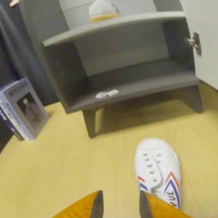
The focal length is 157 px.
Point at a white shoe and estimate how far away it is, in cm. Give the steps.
Position in the image: (157, 170)
Edges: (135, 173), (180, 173)
Apparent span = 180 − 135 = 45 px
Real span ≈ 7.6 cm
Depth = focal length × real span / apparent span = 157 × 7.6 / 45 = 26.5 cm
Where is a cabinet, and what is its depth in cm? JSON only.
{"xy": [113, 40], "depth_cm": 50.3}
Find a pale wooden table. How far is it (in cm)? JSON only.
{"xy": [45, 179], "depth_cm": 37.3}
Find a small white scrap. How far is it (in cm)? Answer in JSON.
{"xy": [107, 94], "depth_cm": 39.0}
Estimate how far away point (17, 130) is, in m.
0.538
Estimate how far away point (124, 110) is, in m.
0.541
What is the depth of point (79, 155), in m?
0.419
